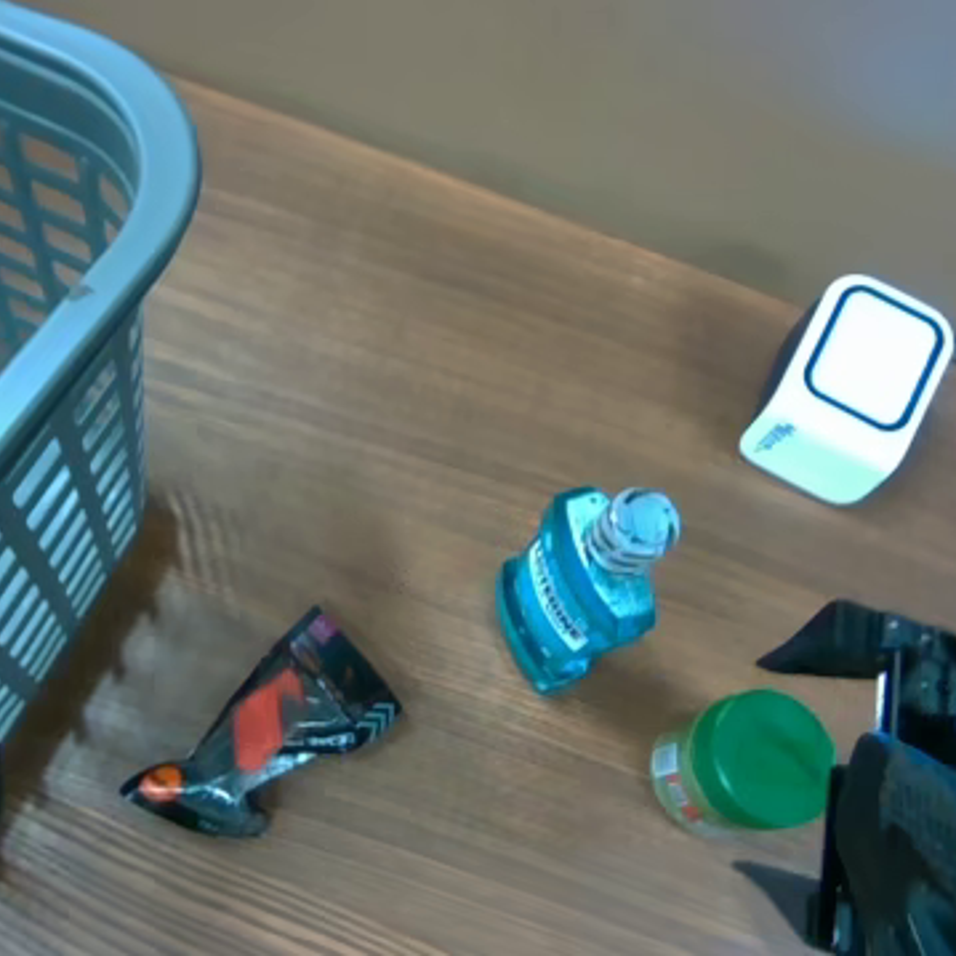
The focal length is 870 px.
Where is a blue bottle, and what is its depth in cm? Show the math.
Location: (579, 611)
Edge pixels: (546, 513), (633, 640)
Apparent span = √((633 − 546)² + (640 − 513)²) = 154 px
True span ≈ 7.1 cm
Depth = focal length × true span / apparent span = 870 × 7.1 / 154 = 40.1 cm
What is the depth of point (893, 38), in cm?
49.8
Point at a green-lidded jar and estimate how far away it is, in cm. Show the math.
Location: (744, 765)
Edge pixels: (653, 760), (832, 760)
Apparent span = 832 − 653 = 179 px
True span ≈ 8.9 cm
Depth = focal length × true span / apparent span = 870 × 8.9 / 179 = 43.3 cm
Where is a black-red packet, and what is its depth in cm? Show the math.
Location: (312, 707)
Edge pixels: (181, 825), (360, 658)
Apparent span = √((360 − 181)² + (825 − 658)²) = 245 px
True span ≈ 12.4 cm
Depth = focal length × true span / apparent span = 870 × 12.4 / 245 = 44.0 cm
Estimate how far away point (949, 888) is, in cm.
7.6
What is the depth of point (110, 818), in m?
0.443
